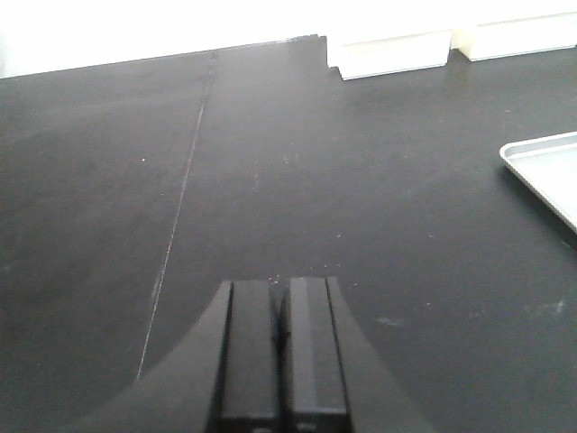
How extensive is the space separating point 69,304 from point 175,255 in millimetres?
79

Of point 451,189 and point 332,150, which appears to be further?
point 332,150

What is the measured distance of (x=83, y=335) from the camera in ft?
0.954

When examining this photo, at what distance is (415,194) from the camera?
35.7cm

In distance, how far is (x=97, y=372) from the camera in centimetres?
26.6

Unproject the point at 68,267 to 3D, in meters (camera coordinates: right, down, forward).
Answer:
(-0.161, 0.054, 0.347)

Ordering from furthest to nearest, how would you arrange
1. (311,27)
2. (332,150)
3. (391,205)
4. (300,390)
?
(311,27), (332,150), (391,205), (300,390)

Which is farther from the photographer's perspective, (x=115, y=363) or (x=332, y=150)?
(x=332, y=150)

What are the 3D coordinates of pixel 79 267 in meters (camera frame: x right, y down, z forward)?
(-0.152, 0.054, 0.345)

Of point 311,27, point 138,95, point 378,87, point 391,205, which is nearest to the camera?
point 391,205

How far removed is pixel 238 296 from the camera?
0.346ft

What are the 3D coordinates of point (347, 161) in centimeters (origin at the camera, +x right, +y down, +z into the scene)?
(6.5, -3.3, 41.1)

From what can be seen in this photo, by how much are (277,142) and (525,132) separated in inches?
9.08

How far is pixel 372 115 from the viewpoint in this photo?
0.477m

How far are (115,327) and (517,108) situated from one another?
1.336ft

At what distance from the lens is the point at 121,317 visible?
0.298 meters

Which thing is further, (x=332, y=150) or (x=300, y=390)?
(x=332, y=150)

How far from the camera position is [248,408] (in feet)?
0.244

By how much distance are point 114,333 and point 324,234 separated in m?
0.159

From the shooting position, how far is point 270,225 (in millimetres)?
354

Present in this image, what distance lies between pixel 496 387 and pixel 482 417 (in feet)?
0.060

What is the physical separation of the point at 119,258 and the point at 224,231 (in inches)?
3.30

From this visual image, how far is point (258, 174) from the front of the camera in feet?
1.366
